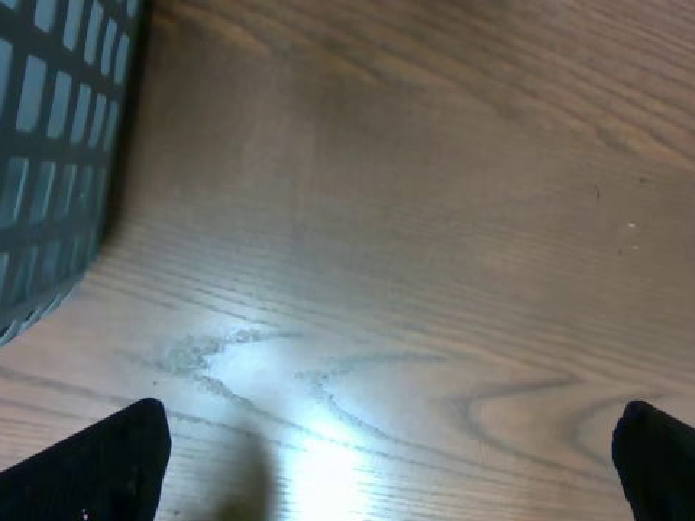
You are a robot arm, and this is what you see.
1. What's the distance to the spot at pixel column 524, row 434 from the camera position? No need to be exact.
36 centimeters.
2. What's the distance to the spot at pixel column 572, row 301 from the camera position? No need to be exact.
35 centimeters.
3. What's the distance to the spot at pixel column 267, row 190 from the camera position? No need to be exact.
32 centimeters.
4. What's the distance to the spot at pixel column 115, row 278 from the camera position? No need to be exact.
32 centimeters.
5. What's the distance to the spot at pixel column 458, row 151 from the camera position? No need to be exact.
33 centimeters.
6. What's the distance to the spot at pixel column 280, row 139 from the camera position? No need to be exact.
32 centimeters.
